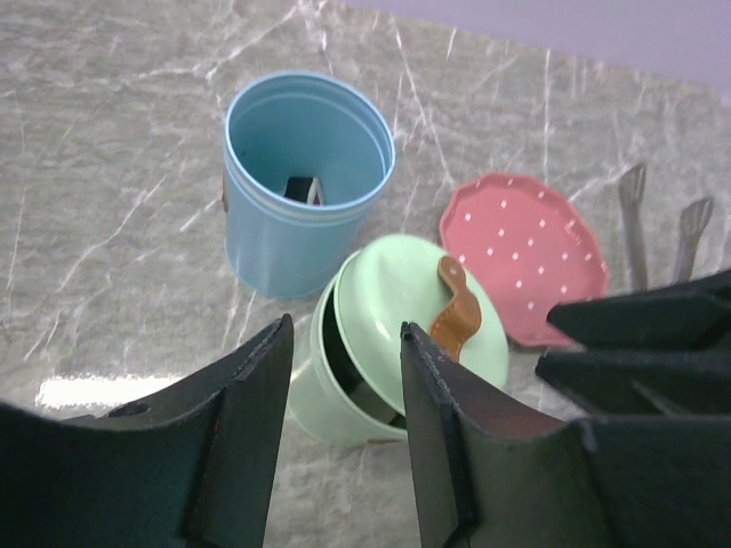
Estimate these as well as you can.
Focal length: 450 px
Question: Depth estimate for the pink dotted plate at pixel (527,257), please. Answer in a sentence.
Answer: The pink dotted plate at pixel (527,257) sits 47.5 cm from the camera.

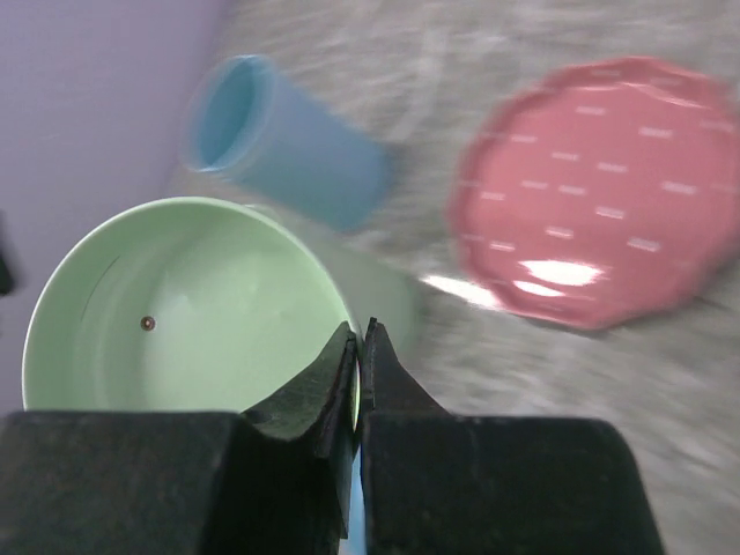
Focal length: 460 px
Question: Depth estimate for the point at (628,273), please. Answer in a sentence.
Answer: The point at (628,273) sits 29.2 cm from the camera.

